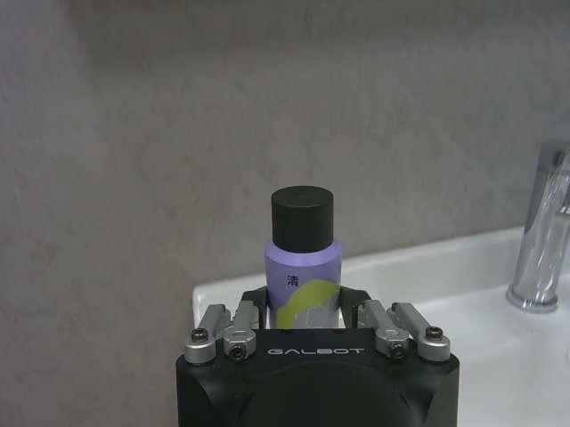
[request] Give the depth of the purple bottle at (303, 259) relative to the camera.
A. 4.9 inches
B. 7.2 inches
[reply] B
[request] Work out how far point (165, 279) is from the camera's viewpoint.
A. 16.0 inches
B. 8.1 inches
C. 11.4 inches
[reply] A
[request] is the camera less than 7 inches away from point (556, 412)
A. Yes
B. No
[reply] B
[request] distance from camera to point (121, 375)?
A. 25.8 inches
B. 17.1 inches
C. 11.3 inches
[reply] B
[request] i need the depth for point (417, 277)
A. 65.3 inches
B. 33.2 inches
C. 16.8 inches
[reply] C
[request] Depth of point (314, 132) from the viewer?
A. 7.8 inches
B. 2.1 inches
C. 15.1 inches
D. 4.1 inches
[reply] C
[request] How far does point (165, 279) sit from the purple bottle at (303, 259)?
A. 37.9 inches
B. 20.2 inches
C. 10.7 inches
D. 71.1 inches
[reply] C
